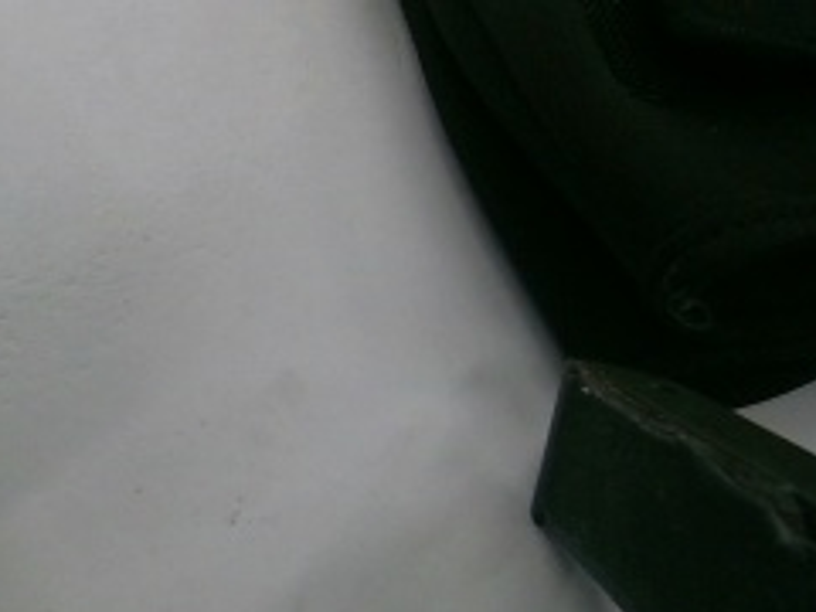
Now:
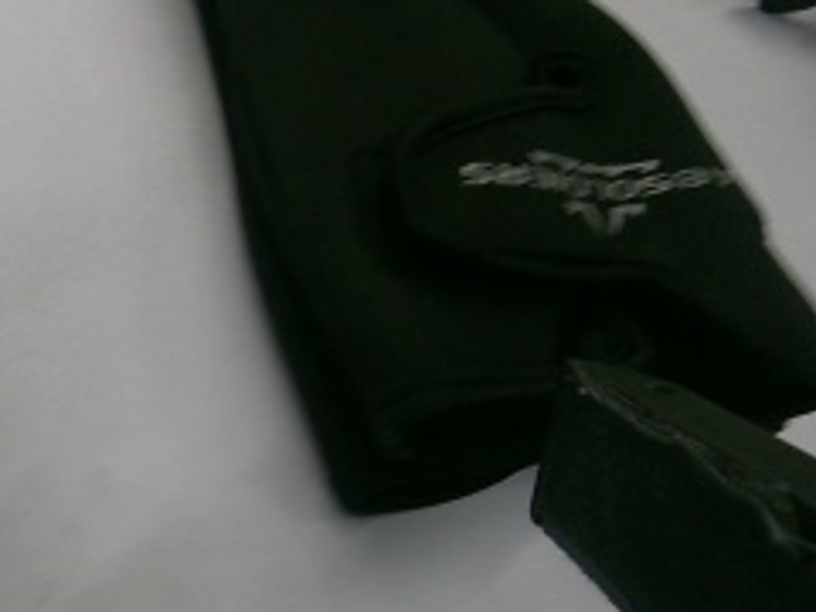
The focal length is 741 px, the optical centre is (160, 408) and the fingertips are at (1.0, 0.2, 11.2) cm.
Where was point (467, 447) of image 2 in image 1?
[783, 322]
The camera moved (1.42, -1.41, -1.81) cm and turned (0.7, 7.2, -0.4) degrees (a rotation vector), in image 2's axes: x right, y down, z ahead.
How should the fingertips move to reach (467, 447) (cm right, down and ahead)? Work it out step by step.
Same point in image 1: (783, 322)
Lens distortion: small
With the camera's turn undone = (783, 322) rotated by (-0.7, -7.2, 0.4) degrees = (638, 342)
Shift in x = 638 − 467 = 171 px
Pixels from centre = 638 − 160 = 478 px
Depth = (focal length × move right − pixels from centre × move ahead) ÷ shift = (741 × 1.42 − 478 × (-1.81)) ÷ 171 = (1052.22 − (-865.18)) ÷ 171 = 1917.4 ÷ 171 = 11.2 cm
Right of the camera = (x − centre x) × depth ÷ focal length = (467 − 160) × 11.2 ÷ 741 = 4.6 cm
Down from the camera = (y − centre y) × depth ÷ focal length = (447 − 408) × 11.2 ÷ 741 = 0.6 cm
From the fingertips = (right, down, depth) − fingertips = (4.6, 0.6, 11.2) − (1.0, 0.2, 11.2) = (3.6, 0.4, 0.0) cm
Would closing now pinch that exact spot? maybe
